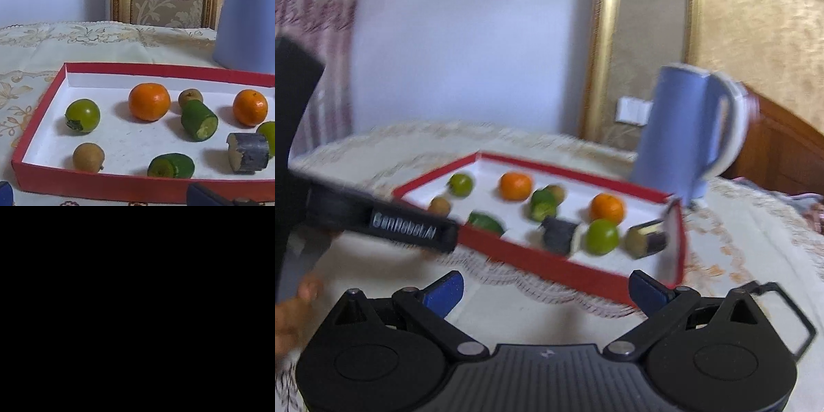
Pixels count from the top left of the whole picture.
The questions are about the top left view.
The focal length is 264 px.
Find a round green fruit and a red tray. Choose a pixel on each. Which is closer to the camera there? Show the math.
Round green fruit: at (83, 114), depth ≈ 25.3 cm
Red tray: at (178, 189), depth ≈ 18.1 cm
Comparison: 18.1 < 25.3
Closer: red tray
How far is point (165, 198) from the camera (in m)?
0.188
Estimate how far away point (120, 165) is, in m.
0.231
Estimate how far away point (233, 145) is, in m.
0.210
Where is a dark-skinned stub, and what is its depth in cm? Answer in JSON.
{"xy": [248, 152], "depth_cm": 19.9}
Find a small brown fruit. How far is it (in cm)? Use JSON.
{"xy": [190, 98], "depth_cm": 28.0}
